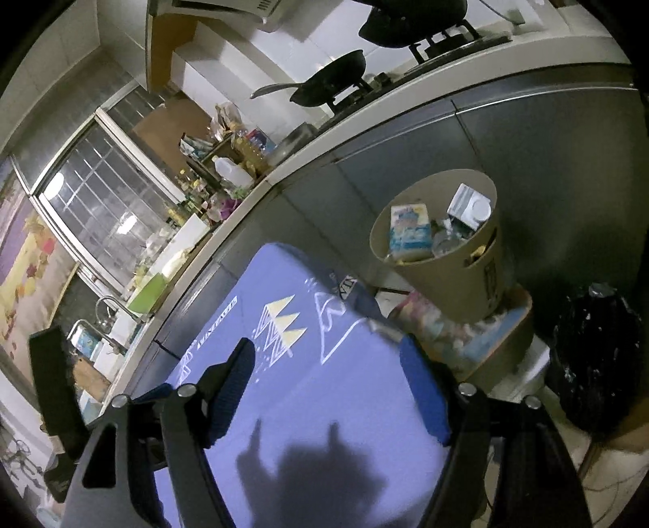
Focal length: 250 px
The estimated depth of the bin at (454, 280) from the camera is 29.9 centimeters.
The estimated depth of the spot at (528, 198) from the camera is 33.6 centimeters.
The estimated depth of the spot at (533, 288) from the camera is 48.1 centimeters.
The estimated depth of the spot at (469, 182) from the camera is 32.5 centimeters.
